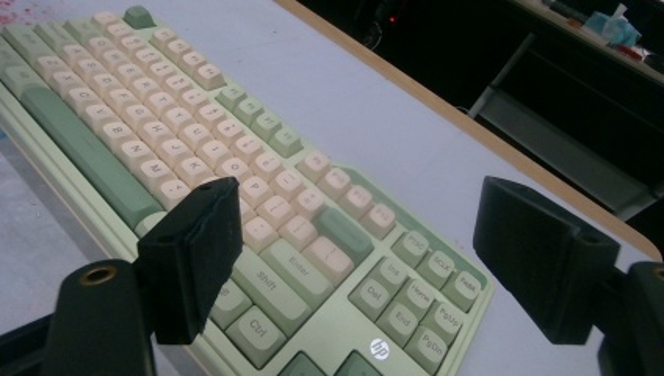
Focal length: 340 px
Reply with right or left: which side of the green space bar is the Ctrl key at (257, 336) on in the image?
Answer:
right
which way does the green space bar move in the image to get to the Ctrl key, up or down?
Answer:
down
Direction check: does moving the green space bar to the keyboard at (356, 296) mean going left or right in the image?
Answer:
right
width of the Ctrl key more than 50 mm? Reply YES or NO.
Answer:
NO
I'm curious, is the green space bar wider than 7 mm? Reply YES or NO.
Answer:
YES
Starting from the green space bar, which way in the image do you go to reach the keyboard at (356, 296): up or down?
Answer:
down
